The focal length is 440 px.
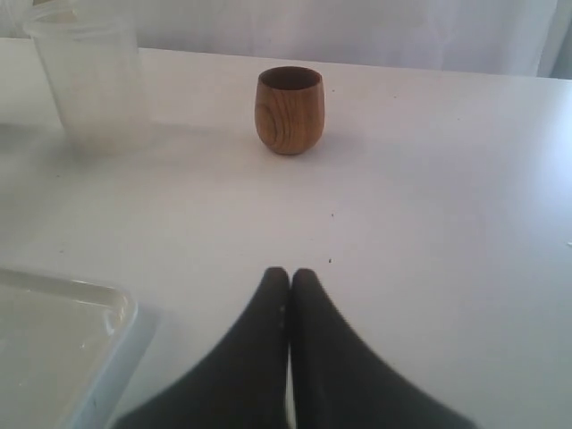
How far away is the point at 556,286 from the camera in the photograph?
34.8cm

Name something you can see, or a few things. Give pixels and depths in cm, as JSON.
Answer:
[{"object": "white tray", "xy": [54, 349], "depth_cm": 29.7}, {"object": "frosted translucent cup", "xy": [90, 80], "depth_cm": 46.6}, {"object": "wooden cup", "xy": [290, 108], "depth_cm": 47.0}]

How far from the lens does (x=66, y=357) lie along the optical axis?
29.2 cm

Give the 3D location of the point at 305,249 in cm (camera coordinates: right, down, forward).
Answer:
(1.8, 4.6, 38.3)

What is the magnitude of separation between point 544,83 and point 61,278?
2.320 ft

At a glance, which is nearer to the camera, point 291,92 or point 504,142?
point 291,92

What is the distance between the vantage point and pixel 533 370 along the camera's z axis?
29.1cm

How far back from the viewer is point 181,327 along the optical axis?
1.045 ft

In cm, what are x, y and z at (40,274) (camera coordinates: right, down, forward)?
(-19.2, 6.1, 34.9)

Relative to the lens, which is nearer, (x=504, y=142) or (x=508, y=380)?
(x=508, y=380)

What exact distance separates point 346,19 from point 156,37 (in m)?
0.361

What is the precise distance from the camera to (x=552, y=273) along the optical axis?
1.180 feet

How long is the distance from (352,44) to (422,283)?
0.544 m

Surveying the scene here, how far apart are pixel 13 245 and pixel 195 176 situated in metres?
0.179

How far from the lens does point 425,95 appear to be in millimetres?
646

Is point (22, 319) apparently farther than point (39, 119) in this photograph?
No

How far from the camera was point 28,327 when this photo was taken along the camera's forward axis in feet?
1.035

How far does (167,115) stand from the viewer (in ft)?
1.969
